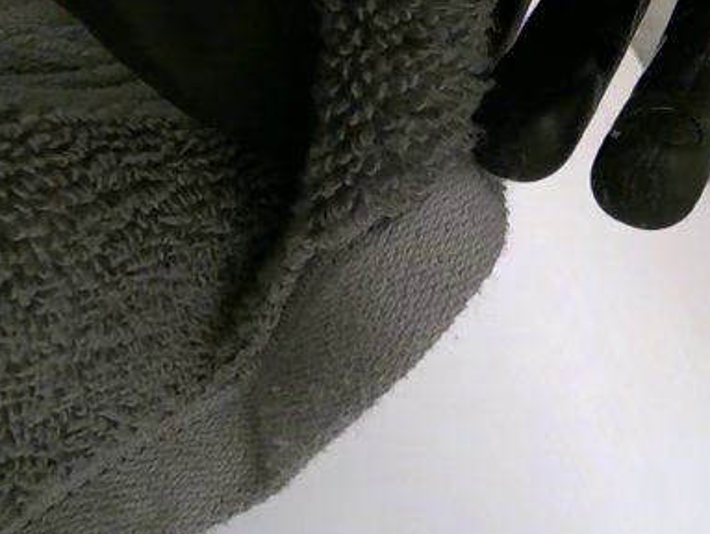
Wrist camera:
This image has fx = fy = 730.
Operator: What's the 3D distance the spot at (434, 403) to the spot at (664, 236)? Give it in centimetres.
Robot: 23cm
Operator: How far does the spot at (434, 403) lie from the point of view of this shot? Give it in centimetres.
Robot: 19cm
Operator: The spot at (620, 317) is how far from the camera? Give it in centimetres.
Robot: 28cm
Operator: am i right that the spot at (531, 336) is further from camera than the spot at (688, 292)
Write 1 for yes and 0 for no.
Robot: 0
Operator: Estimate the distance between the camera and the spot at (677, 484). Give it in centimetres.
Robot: 27cm
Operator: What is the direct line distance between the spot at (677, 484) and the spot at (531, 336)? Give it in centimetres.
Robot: 9cm
